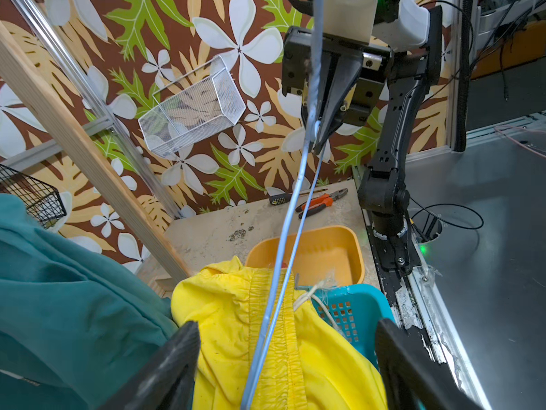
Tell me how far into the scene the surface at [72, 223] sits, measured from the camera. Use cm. ~66.2 centimeters
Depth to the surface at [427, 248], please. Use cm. ~44.2 centimeters
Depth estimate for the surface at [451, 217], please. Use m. ~0.471 meters
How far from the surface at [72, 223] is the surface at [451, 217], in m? ~0.947 meters
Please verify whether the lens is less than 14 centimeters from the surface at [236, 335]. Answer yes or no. No
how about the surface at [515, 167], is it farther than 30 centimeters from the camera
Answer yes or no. Yes
